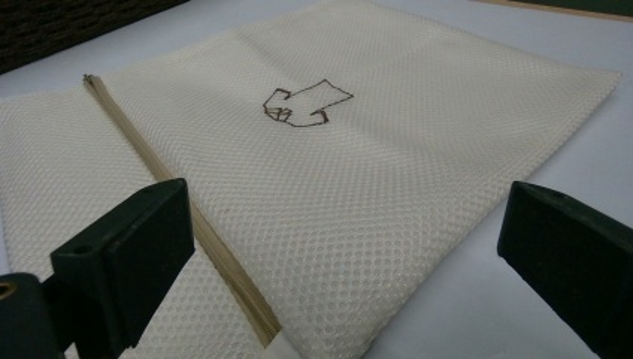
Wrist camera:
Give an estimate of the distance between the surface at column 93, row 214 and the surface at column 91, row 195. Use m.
roughly 0.017 m
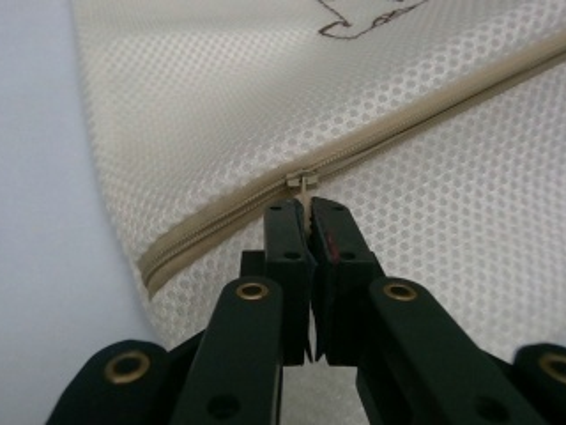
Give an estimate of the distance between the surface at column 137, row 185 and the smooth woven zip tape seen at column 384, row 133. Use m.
roughly 0.089 m
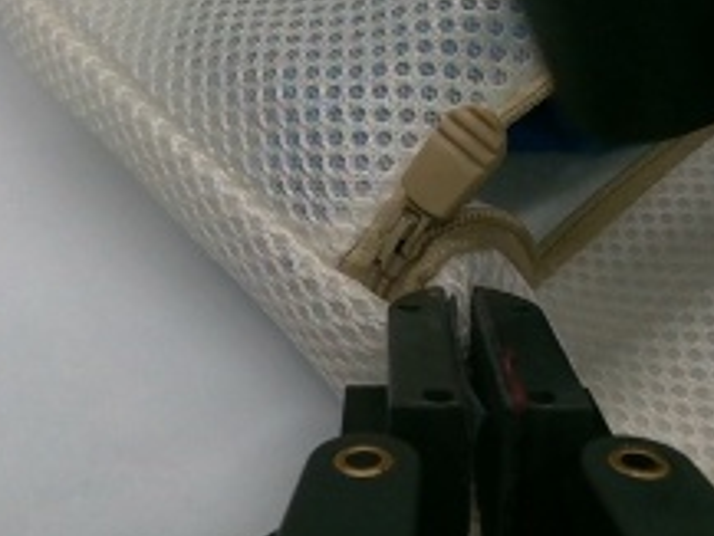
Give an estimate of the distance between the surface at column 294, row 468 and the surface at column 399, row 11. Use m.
roughly 0.079 m
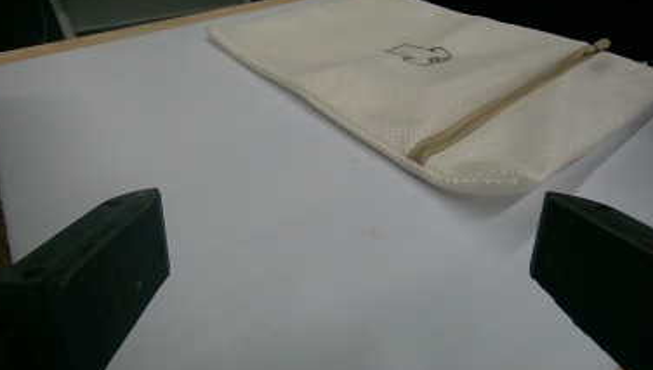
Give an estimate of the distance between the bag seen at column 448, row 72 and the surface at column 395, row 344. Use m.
roughly 0.284 m
